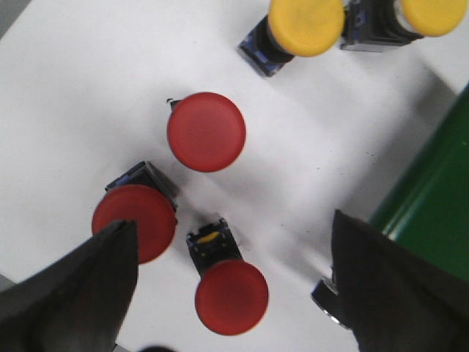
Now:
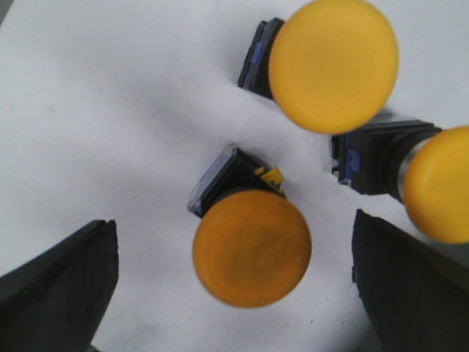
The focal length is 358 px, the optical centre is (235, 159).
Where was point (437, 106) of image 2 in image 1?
hidden
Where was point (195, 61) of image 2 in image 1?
out of view
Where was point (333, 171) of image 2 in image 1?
[344, 46]
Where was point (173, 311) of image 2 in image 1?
hidden
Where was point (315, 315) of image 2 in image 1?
[320, 166]
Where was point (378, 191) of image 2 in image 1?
[381, 35]
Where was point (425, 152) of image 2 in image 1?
out of view
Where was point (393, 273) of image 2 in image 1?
on the gripper
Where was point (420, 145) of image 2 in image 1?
out of view
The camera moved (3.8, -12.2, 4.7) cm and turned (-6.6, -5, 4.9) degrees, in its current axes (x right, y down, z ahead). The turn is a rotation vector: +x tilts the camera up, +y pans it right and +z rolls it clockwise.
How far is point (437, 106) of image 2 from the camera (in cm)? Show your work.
Same point in image 1: hidden, so can't triangulate
Depth ≈ 19.0 cm
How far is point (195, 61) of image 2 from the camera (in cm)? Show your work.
Same point in image 1: out of view, so can't triangulate
Depth ≈ 17.2 cm
